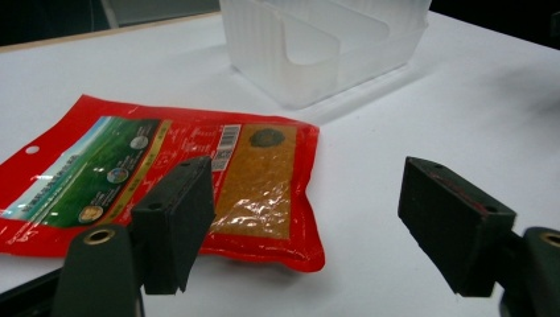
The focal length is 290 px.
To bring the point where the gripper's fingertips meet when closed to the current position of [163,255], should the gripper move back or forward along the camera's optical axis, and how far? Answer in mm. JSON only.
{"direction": "back", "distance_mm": 46}

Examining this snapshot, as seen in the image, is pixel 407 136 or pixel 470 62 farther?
pixel 470 62

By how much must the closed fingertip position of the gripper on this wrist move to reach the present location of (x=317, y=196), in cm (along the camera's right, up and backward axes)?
(1.8, -2.1, -10.2)

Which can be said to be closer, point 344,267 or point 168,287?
point 168,287

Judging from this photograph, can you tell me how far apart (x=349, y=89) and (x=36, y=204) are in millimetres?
299

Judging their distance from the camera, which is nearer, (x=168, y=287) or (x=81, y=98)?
(x=168, y=287)

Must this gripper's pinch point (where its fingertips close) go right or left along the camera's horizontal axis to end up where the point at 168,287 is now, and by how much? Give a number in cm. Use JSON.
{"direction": "left", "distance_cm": 3.7}

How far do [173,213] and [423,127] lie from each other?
27.8 centimetres

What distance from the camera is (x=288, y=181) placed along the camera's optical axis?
198mm

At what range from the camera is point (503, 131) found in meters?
0.289

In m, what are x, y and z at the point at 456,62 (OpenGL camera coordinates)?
(0.246, 0.135, -0.398)

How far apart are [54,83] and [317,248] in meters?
0.323

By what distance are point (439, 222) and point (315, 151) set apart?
0.157m

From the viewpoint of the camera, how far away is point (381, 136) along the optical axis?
0.889ft

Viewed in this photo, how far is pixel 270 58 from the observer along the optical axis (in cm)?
26.8

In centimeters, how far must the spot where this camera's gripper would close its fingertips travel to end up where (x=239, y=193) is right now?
8.6

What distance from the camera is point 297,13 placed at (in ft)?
1.260

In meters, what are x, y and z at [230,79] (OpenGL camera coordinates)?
(-0.057, 0.090, -0.327)

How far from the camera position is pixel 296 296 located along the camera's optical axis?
0.534 ft

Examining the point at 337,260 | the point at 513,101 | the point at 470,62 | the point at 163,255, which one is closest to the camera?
the point at 163,255

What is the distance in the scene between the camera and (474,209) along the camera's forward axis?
0.068 m

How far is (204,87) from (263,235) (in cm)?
20.2

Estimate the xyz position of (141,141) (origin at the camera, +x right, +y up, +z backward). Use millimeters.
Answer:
(-116, 14, -239)

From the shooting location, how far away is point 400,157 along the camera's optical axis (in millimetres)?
252

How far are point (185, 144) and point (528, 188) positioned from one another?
286 millimetres

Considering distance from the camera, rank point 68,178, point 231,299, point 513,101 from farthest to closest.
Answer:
point 513,101 → point 68,178 → point 231,299

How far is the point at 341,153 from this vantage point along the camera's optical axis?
9.84 inches
